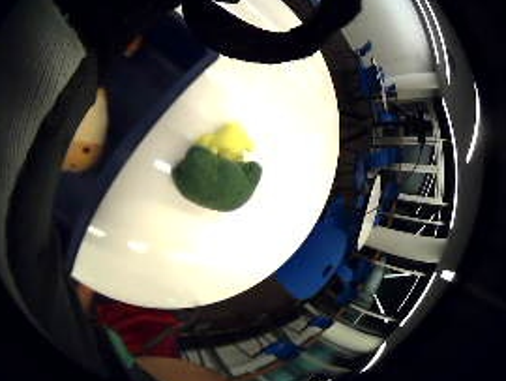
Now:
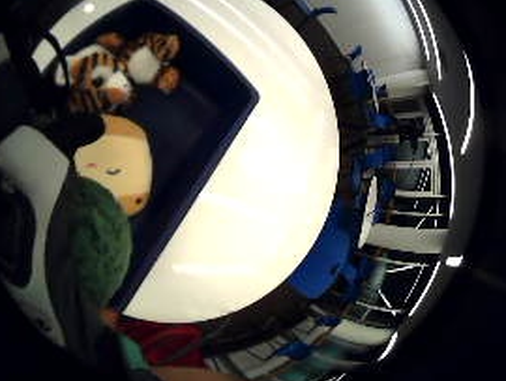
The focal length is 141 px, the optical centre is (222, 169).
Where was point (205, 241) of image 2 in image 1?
[176, 214]
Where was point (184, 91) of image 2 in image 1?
[150, 57]
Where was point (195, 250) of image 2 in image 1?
[166, 224]
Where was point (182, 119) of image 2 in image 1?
[146, 82]
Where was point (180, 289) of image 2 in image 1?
[154, 268]
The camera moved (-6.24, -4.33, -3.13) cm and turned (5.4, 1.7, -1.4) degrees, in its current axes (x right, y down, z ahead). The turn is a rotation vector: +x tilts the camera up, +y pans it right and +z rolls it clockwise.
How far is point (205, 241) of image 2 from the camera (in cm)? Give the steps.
In image 1: (176, 214)
Lens distortion: small
With the camera's turn undone = (176, 214) rotated by (-5.4, -1.7, 1.4) degrees = (168, 228)
Disparity in x = 168 - 205 = -37 px
Pixels from centre = 168 - 222 = -54 px
Depth = (focal length * move right - pixels from centre * move ahead) / disparity = (141 * (-6.24) - (-54) * (-3.13)) / (-37) = (-879.84 - 169.02) / (-37) = -1048.86 / (-37) = 28.3 cm
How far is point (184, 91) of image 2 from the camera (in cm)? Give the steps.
In image 1: (150, 57)
Lens distortion: too large to triangulate
Estimated depth: about 24.0 cm
